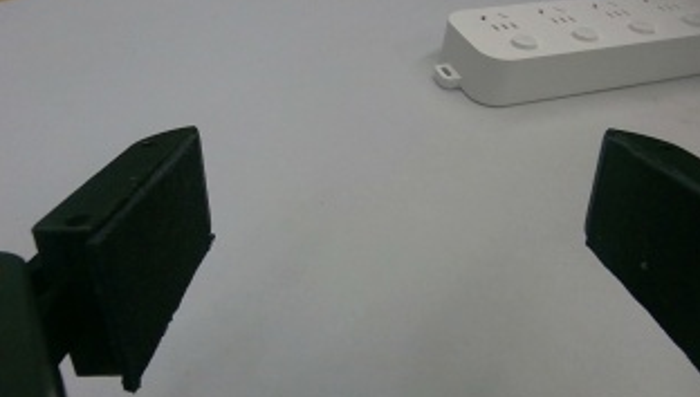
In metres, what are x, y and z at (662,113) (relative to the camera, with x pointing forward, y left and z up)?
(0.282, -0.187, 0.051)

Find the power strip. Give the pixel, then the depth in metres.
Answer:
(593,43), 0.279 metres

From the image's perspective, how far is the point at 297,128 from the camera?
0.272 m

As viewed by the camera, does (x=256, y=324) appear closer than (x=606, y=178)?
No

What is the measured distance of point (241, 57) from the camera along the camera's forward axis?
334mm

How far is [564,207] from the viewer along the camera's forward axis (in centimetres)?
22.5

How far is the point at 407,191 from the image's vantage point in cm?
23.4

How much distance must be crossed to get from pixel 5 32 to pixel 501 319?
39.9 centimetres

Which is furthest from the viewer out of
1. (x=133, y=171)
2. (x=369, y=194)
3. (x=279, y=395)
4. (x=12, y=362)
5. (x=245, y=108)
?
(x=245, y=108)

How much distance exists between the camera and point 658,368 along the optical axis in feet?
0.549

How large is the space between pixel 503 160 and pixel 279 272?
0.427 ft

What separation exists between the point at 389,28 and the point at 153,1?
20.4 centimetres

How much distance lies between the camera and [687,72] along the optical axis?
12.15 inches

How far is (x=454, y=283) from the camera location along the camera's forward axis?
0.195 metres

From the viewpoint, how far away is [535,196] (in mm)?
231

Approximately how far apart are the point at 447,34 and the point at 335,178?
0.132 metres

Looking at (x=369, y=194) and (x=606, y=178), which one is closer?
(x=606, y=178)

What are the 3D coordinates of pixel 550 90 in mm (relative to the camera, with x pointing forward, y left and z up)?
(286, -121, 65)
